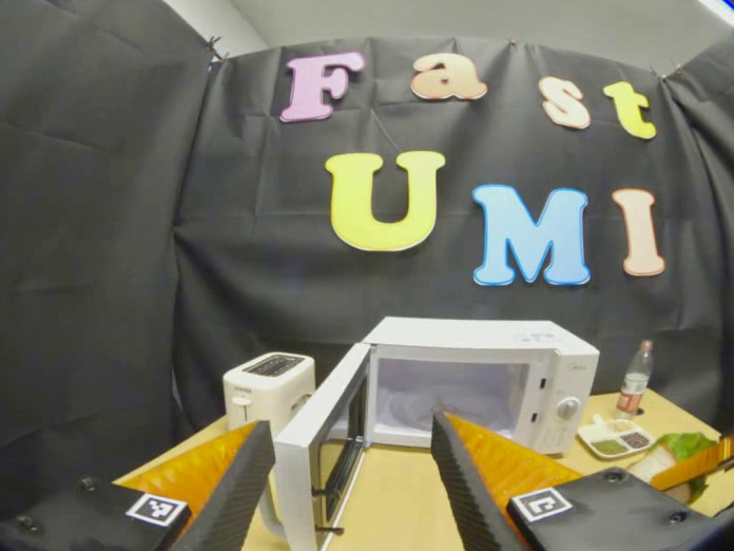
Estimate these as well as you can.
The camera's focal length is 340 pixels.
the point at (264, 284) camera distance ... 0.988 m
camera-to-point at (367, 395) distance ... 0.592 m
the point at (137, 70) depth from viewpoint ... 0.725 m
the point at (343, 280) depth estimate ... 0.974 m
depth of the point at (432, 205) ... 0.951 m
direct distance the point at (381, 181)–the point at (432, 205) ... 0.179 m
the point at (322, 445) compared to the point at (381, 181), nearer ... the point at (322, 445)
